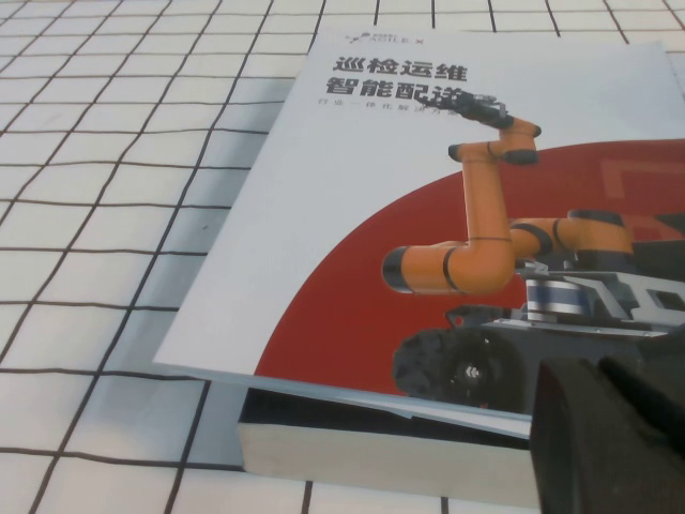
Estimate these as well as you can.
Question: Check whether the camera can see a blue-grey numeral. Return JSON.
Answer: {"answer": false}

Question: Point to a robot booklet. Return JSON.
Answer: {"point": [428, 214]}

